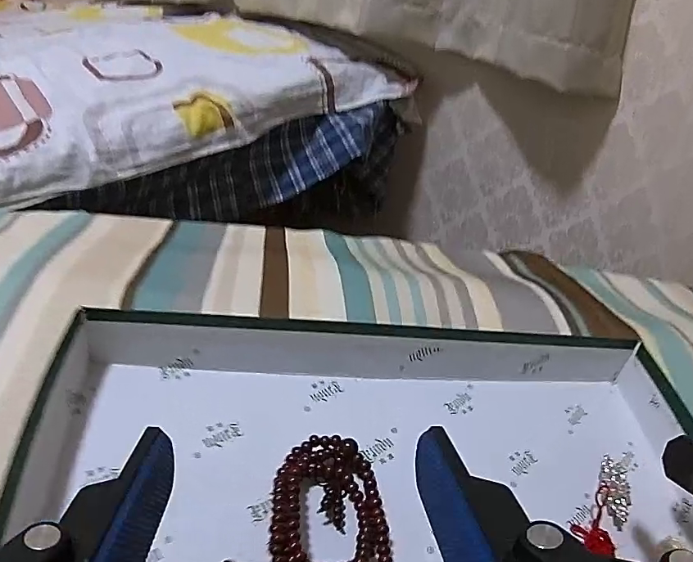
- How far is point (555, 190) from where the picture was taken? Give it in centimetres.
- 84.4 cm.
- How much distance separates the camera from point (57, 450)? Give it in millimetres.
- 183 mm.
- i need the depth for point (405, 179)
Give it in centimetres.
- 104.5 cm.
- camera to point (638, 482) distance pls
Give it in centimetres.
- 23.3 cm.
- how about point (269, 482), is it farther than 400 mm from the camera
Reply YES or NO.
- NO.
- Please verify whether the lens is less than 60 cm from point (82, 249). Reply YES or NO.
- YES.
